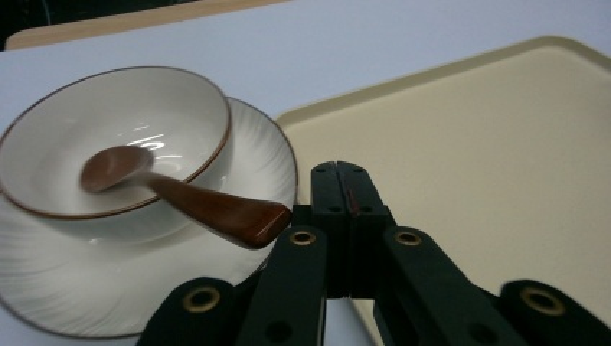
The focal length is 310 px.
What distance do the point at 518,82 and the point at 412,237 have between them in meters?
0.374

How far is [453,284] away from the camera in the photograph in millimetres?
59

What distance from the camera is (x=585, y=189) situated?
27.0cm

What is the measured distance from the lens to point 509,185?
27.4 centimetres

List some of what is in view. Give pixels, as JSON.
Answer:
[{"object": "bowl", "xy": [146, 117]}, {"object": "plate", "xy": [261, 153]}]

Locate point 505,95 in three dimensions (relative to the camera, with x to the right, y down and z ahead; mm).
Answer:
(219, -85, 342)

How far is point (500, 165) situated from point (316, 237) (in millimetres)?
278

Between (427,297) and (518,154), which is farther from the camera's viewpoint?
(518,154)

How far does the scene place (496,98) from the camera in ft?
1.111

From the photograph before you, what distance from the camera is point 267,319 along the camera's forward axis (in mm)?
51

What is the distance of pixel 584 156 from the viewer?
29.2 centimetres

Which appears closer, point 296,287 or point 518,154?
point 296,287

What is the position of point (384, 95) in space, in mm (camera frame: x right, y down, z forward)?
(85, -84, 341)

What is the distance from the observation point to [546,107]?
13.02 inches

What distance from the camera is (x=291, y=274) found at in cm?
6.1

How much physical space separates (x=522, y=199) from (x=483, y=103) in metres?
0.121

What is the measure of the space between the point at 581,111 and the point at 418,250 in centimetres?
38.0
